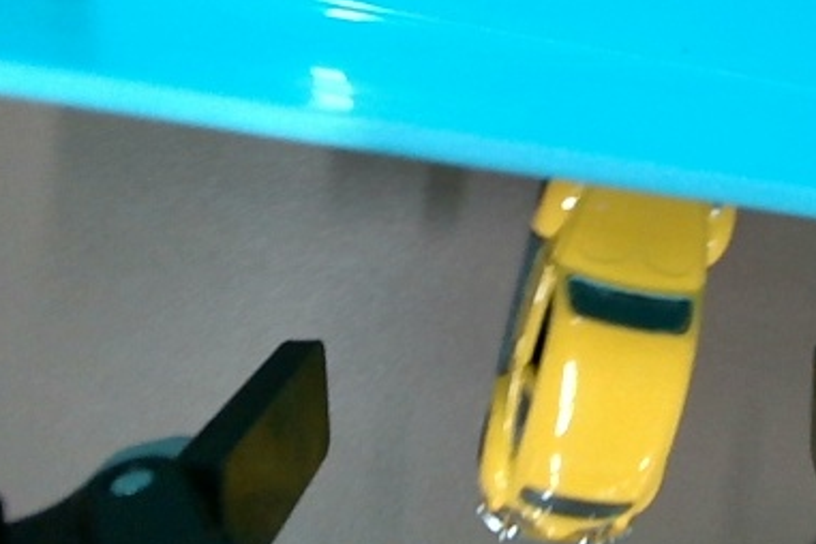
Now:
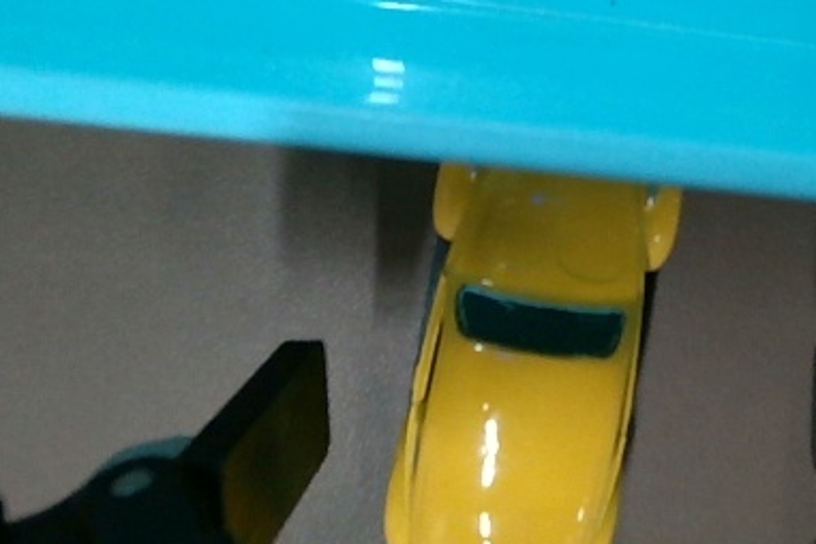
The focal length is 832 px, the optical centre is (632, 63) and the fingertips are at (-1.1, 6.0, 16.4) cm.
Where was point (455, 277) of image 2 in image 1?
[561, 267]
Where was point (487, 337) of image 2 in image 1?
[588, 315]
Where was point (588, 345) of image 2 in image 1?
[664, 324]
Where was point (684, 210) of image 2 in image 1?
[738, 222]
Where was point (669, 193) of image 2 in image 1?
[729, 208]
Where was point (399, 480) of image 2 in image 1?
[500, 425]
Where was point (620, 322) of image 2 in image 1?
[690, 307]
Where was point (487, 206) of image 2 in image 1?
[590, 214]
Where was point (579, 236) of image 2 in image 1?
[660, 239]
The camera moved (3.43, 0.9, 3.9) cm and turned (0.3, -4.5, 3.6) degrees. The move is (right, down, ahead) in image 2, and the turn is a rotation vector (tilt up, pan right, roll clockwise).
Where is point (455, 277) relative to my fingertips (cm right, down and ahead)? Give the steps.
In image 1: (561, 267)
Lens distortion: small
Corrected for the turn = (561, 267) rotated by (-0.3, 4.5, -3.6) degrees = (639, 273)
Disparity in x = 639 - 455 = 184 px
Pixels from centre = 639 - 632 = 7 px
Depth = (focal length · move right - pixels from centre · move ahead) / disparity = (832 · 3.43 - 7 · 3.9) / 184 = (2853.76 - 27.3) / 184 = 2826.46 / 184 = 15.4 cm
Right of the camera = (x - centre x) · depth / focal length = (455 - 632) · 15.4 / 832 = -3.3 cm
Down from the camera = (y - centre y) · depth / focal length = (277 - 63) · 15.4 / 832 = 4.0 cm
From the fingertips = (right, down, depth) - fingertips = (-3.3, 4.0, 15.4) - (-1.1, 6.0, 16.4) = (-2.2, -2.0, -1.0) cm
If I closed now, would that point be between the fingertips? no
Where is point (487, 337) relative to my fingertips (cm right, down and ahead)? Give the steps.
In image 1: (588, 315)
Lens distortion: small
Corrected for the turn = (588, 315) rotated by (-0.3, 4.5, -3.6) degrees = (669, 320)
Disparity in x = 669 - 487 = 182 px
Pixels from centre = 669 - 632 = 37 px
Depth = (focal length · move right - pixels from centre · move ahead) / disparity = (832 · 3.43 - 37 · 3.9) / 182 = (2853.76 - 144.3) / 182 = 2709.46 / 182 = 14.9 cm
Right of the camera = (x - centre x) · depth / focal length = (487 - 632) · 14.9 / 832 = -2.6 cm
Down from the camera = (y - centre y) · depth / focal length = (337 - 63) · 14.9 / 832 = 4.9 cm
From the fingertips = (right, down, depth) - fingertips = (-2.6, 4.9, 14.9) - (-1.1, 6.0, 16.4) = (-1.5, -1.1, -1.5) cm
If I closed now, would that point be between the fingertips? maybe
